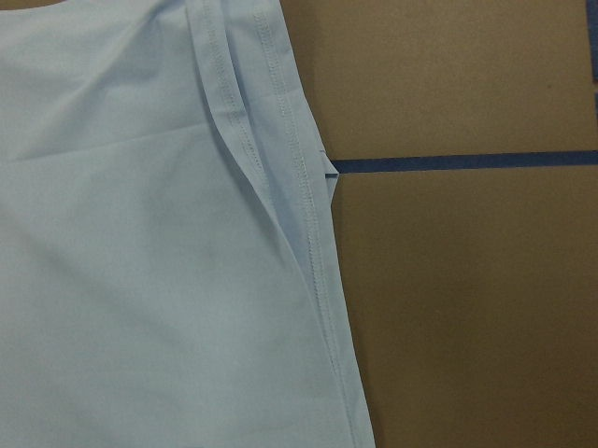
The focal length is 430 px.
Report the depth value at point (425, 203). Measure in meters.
about 0.297 meters
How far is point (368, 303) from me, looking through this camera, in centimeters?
about 29.3 centimeters
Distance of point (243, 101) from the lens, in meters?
about 0.325 meters
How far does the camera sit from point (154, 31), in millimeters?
about 345 millimeters
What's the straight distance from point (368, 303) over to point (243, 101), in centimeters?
about 17.4 centimeters
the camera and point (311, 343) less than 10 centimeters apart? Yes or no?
no
